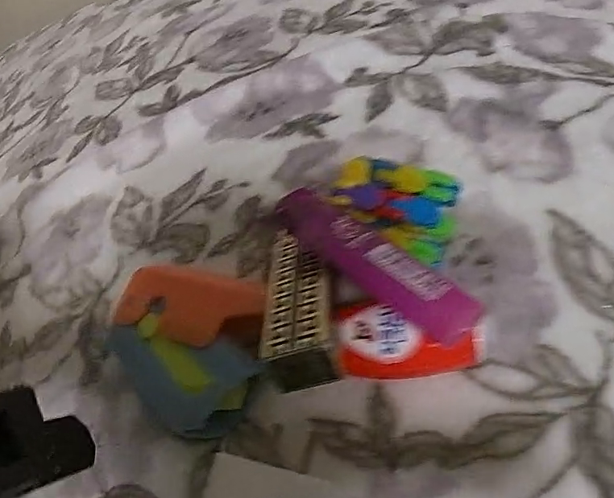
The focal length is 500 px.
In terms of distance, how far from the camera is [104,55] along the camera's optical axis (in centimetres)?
40.4

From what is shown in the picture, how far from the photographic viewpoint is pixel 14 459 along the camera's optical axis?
0.324 ft

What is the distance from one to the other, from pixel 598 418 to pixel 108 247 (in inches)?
9.08

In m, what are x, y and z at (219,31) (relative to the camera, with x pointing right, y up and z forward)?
(-0.071, 0.169, 0.351)

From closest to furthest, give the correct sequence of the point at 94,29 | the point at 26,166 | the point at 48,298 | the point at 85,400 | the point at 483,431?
the point at 483,431
the point at 85,400
the point at 48,298
the point at 26,166
the point at 94,29

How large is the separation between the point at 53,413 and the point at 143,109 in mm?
201

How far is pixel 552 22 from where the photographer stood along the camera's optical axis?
247 millimetres

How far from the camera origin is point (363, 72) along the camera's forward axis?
0.862 ft

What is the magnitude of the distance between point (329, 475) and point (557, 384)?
8.1cm

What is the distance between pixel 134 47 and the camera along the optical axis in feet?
1.279

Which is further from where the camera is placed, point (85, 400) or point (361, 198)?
point (85, 400)

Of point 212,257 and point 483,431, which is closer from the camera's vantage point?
point 483,431

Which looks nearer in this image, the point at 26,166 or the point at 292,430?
the point at 292,430

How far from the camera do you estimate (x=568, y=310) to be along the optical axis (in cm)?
15.5

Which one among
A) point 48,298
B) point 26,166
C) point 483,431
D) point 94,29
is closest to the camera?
point 483,431

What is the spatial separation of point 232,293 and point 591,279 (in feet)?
0.426

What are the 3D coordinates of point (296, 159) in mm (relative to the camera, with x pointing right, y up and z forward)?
(-6, 43, 235)

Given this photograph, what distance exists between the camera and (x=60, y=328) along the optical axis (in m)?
0.222

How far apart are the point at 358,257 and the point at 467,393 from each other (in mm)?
57

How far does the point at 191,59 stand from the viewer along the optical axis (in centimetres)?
33.5

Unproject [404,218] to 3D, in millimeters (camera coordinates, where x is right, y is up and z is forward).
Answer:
(31, 10, 160)

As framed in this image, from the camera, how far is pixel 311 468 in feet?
0.492
